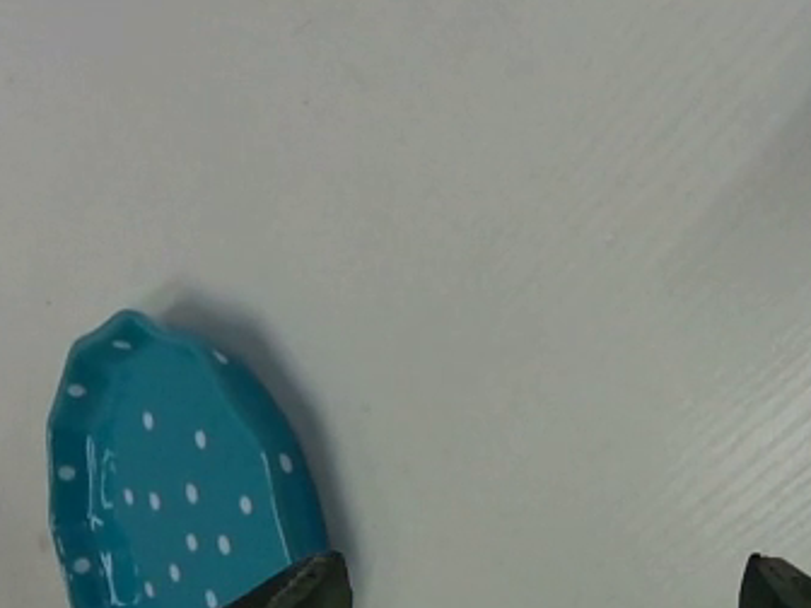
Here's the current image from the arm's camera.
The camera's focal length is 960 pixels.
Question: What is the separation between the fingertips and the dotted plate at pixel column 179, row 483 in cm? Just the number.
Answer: 29.2

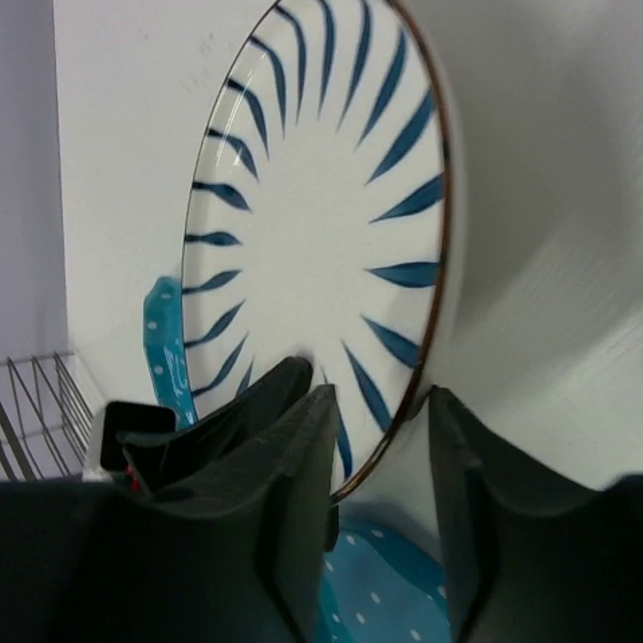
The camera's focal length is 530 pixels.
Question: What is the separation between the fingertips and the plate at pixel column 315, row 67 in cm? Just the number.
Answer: 13.7

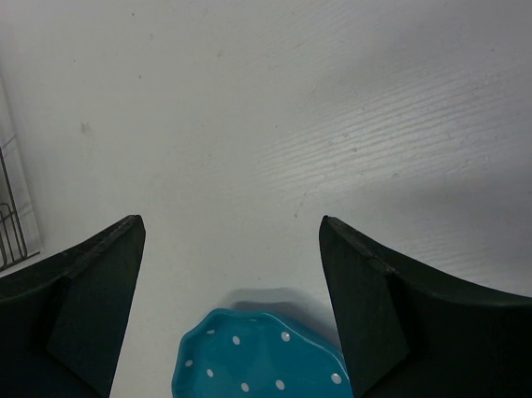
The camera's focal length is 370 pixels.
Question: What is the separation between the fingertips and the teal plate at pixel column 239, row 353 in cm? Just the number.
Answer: 19.5

